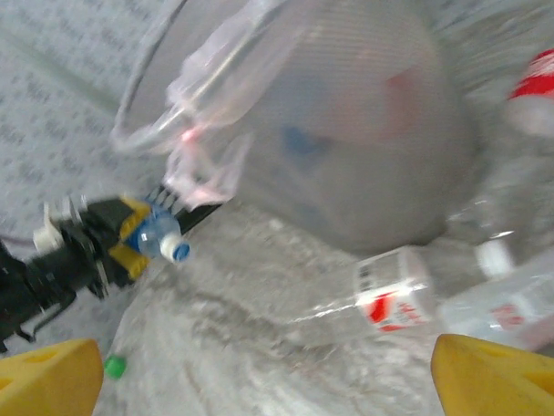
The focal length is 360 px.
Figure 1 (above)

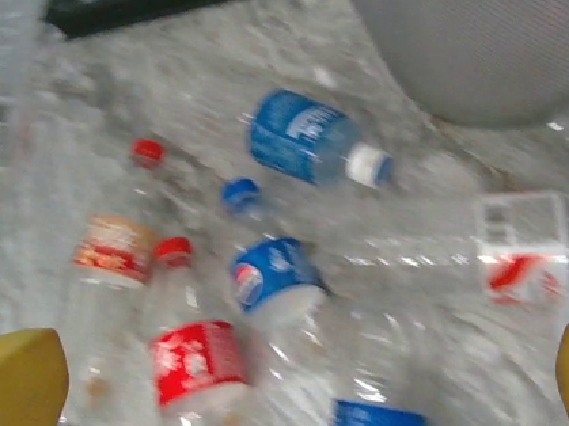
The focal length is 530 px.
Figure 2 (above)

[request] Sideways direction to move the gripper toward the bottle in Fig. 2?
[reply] Left
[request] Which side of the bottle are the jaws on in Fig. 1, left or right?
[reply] Left
